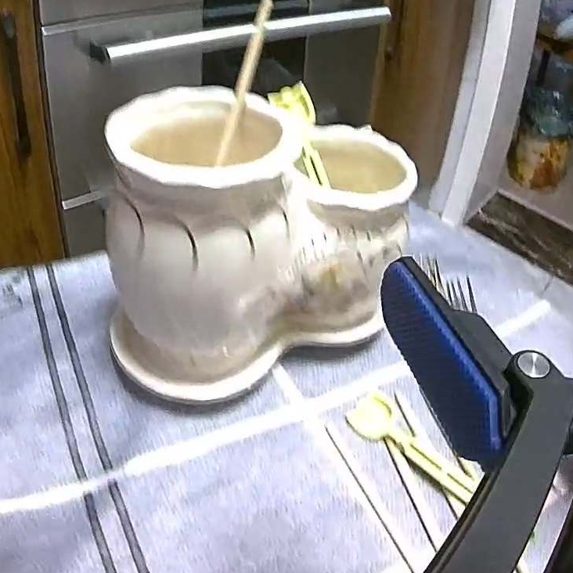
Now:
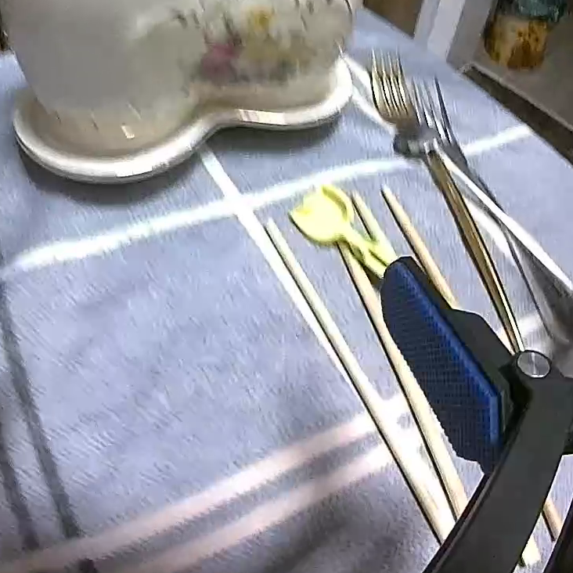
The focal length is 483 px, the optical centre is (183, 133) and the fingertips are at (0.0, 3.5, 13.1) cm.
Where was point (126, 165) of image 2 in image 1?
[215, 388]
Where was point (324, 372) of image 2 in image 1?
[372, 536]
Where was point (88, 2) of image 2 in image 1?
[201, 289]
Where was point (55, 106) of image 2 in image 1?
[155, 341]
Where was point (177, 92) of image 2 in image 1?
[259, 332]
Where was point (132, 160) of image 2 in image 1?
[219, 383]
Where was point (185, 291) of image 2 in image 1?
[264, 483]
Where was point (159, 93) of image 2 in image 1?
[246, 337]
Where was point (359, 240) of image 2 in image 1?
[402, 436]
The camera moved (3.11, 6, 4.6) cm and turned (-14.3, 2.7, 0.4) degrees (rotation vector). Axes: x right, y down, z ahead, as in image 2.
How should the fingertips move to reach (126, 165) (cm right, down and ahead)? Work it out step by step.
In image 1: (215, 388)
Lens distortion: too large to triangulate
Depth by eye ≈ 21.1 cm
Right of the camera = (x − centre x) × depth ÷ focal length = (126 − 183) × 21.1 ÷ 483 = -2.5 cm
Down from the camera = (y − centre y) × depth ÷ focal length = (165 − 133) × 21.1 ÷ 483 = 1.4 cm
From the fingertips = (right, down, depth) − fingertips = (-2.5, 1.4, 21.1) − (0.0, 3.5, 13.1) = (-2.5, -2.1, 8.0) cm
Between the fingers? no
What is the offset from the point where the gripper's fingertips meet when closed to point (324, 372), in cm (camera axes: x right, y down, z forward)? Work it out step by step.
In image 1: (372, 536)
Lens distortion: too large to triangulate
Depth by eye ≈ 16.0 cm
Right of the camera ≈ 5.3 cm
Down from the camera ≈ 9.0 cm
From the fingertips = (right, down, depth) − fingertips = (5.3, 9.0, 16.0) − (0.0, 3.5, 13.1) = (5.3, 5.5, 2.9) cm
Between the fingers? no
